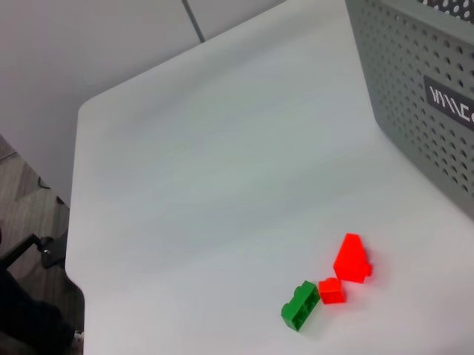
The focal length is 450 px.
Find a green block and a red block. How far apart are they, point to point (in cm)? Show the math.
Green block: at (295, 312), depth ≈ 29.9 cm
Red block: at (351, 265), depth ≈ 30.9 cm
Difference in the image plane ≈ 4.9 cm
Depth difference = 30.9 - 29.9 = 1.0 cm
Total distance = √(difference in the image plane² + depth difference²) = √(4.9² + 1.0²) = 5.0 cm
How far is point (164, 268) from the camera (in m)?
0.395
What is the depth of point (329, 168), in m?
0.406
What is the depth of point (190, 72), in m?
0.668
